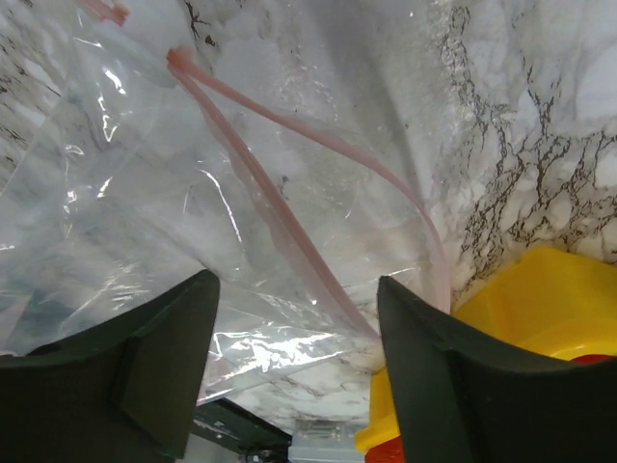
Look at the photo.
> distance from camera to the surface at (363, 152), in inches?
about 6.4 in
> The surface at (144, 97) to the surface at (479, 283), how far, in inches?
about 8.1 in
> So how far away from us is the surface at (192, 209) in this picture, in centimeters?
about 19.7 cm
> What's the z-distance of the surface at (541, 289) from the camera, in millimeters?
about 185 mm
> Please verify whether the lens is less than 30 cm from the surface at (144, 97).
yes
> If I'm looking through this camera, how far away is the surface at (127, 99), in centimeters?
about 15.1 cm
